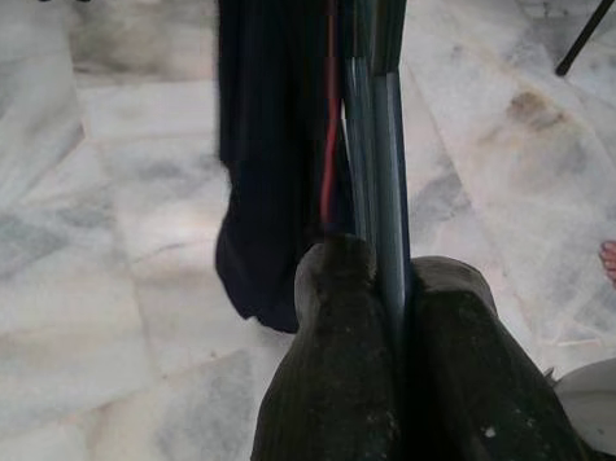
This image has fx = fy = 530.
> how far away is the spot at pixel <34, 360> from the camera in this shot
Roughly 0.800 meters from the viewpoint.
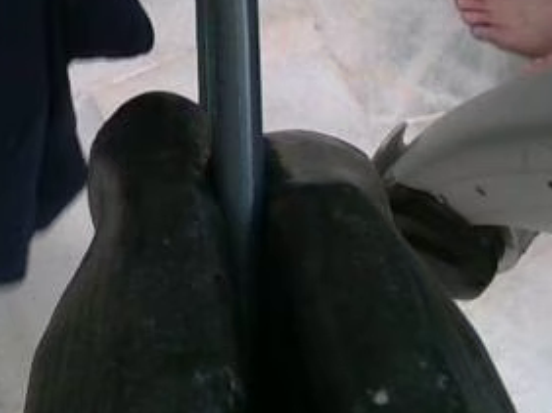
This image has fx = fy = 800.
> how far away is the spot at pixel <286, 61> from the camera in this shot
Roughly 0.890 meters from the viewpoint.
